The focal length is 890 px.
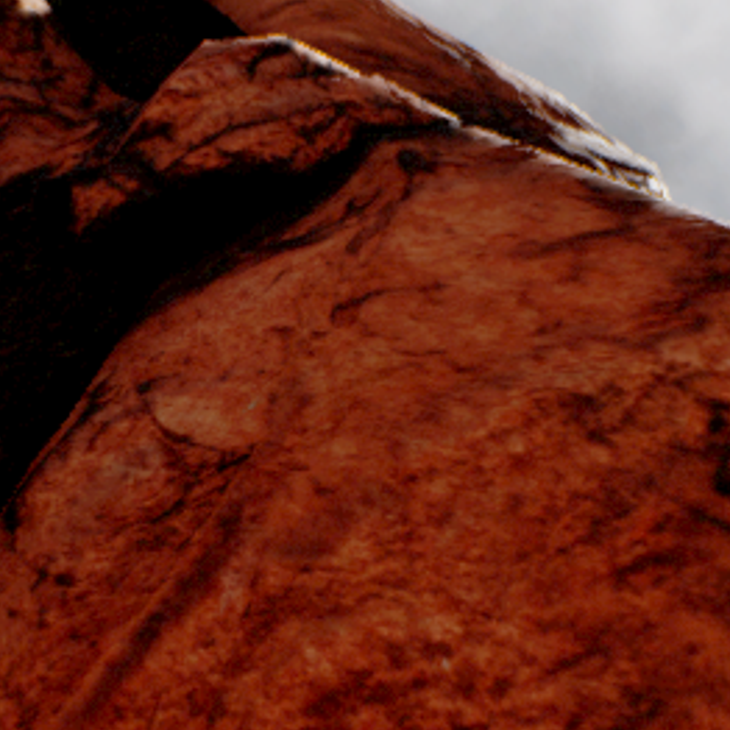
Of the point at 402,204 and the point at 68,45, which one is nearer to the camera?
the point at 402,204

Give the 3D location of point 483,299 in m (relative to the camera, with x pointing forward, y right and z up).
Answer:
(3.88, 0.49, 0.26)

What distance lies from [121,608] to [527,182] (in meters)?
2.89

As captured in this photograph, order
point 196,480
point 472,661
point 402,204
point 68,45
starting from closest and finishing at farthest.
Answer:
point 472,661, point 196,480, point 402,204, point 68,45

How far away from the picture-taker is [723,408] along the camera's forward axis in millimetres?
3181

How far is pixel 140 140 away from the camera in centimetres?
581

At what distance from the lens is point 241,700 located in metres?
2.85

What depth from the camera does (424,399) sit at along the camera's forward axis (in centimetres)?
341

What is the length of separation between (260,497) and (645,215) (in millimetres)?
2174

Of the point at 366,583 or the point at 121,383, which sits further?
the point at 121,383

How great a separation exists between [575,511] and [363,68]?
23.5ft

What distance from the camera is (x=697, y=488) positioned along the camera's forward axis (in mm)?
3070

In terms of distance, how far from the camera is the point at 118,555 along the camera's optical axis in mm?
3448

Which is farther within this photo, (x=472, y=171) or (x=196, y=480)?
(x=472, y=171)

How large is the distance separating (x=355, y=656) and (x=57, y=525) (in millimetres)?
1644

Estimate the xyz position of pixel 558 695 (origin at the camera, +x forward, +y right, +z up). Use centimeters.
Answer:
(282, 63, -108)

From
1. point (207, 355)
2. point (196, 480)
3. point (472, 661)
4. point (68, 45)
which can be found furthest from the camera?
point (68, 45)

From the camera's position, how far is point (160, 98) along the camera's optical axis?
5.92 metres

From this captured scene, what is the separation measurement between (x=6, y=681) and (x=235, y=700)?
1.13 meters

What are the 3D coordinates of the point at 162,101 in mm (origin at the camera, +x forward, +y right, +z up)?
(5903, -1296, 1641)

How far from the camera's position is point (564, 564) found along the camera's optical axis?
297 centimetres

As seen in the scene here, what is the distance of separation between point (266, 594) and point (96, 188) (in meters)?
3.57

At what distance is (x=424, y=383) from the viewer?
349cm
